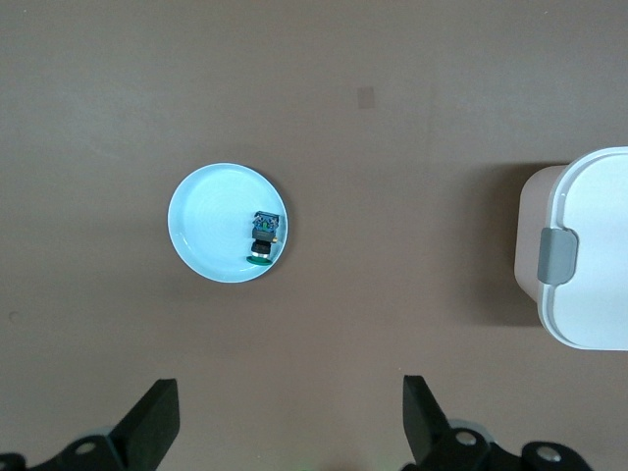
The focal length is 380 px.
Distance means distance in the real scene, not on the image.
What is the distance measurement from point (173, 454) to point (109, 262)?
0.373m

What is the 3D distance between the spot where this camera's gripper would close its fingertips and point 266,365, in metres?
0.508

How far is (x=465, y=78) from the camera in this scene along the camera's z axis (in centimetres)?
53.2

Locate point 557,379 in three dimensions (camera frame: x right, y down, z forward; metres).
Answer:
(0.396, 0.229, 0.619)

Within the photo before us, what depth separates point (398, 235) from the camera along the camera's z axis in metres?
0.584

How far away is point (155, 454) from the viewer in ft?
0.419

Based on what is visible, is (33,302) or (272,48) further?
(33,302)

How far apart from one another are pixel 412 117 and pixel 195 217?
14.17 inches

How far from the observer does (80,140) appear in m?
0.581

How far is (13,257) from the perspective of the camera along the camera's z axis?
629 mm

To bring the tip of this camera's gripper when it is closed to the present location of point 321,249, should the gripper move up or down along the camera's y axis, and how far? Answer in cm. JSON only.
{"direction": "up", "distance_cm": 4.7}

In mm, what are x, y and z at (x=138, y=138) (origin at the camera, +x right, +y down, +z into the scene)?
(-272, -154, 576)

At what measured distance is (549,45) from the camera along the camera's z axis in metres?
0.518

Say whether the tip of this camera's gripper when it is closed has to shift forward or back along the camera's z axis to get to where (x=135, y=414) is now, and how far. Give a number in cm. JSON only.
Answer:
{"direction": "back", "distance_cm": 4.4}

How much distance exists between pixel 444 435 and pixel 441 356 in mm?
556

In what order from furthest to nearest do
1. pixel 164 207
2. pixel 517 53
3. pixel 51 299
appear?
1. pixel 51 299
2. pixel 164 207
3. pixel 517 53

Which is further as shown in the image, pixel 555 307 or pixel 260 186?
pixel 260 186

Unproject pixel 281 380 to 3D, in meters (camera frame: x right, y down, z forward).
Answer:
(-0.062, 0.240, 0.648)

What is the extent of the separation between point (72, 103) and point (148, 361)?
43.3 centimetres

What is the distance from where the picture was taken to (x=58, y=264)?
2.056 feet

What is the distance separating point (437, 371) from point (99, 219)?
23.77 inches

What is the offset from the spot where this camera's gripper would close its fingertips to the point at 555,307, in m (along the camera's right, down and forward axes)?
(0.285, 0.016, 0.270)

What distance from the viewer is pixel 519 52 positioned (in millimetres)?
522

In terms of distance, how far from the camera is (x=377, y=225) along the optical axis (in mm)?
583

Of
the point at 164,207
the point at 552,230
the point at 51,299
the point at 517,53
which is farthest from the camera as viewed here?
the point at 51,299

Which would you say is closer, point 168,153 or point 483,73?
point 483,73

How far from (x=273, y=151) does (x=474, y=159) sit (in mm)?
297
